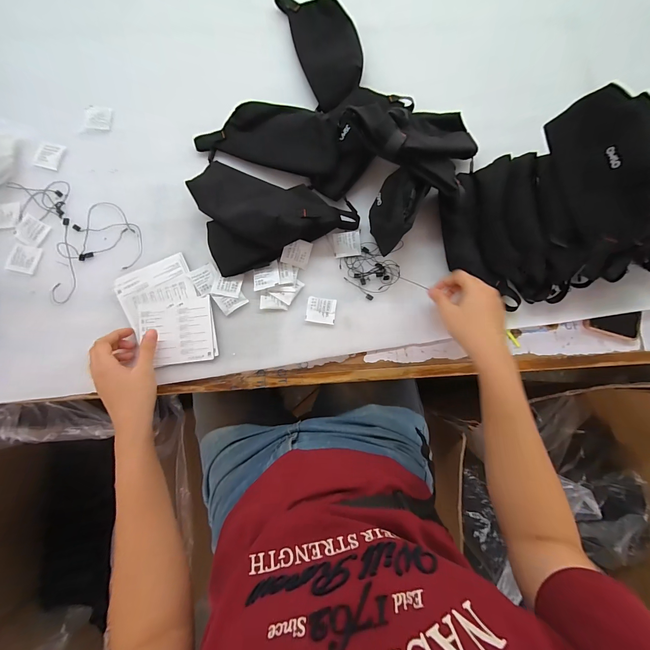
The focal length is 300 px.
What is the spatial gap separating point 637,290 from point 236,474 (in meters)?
0.658

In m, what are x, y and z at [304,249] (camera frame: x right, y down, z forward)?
(-0.030, -0.113, 0.445)

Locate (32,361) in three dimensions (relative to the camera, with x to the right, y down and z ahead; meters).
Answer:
(-0.423, 0.053, 0.430)

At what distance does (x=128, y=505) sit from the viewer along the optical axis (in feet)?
1.086

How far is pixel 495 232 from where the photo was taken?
1.374 feet

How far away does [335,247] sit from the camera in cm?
46.1

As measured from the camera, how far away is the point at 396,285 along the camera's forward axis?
1.490ft

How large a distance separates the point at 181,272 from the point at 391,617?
0.451 metres

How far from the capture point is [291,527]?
0.292 m

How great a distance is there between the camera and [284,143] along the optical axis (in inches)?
17.93

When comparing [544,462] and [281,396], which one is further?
[281,396]

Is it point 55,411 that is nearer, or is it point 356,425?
point 356,425

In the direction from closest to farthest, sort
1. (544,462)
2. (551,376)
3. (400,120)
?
(544,462) → (400,120) → (551,376)

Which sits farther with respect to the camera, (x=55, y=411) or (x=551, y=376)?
(x=551, y=376)

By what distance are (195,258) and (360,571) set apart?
1.418ft

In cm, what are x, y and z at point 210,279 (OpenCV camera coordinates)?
(-17.0, -6.7, 44.1)

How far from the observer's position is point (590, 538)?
792 mm

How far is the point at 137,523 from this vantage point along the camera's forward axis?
0.325 m

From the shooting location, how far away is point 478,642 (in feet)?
0.617

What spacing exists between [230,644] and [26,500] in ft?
3.547

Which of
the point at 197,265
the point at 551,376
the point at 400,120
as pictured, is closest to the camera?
the point at 400,120

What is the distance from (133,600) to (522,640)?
0.349 metres

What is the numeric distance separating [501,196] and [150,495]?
1.922 ft
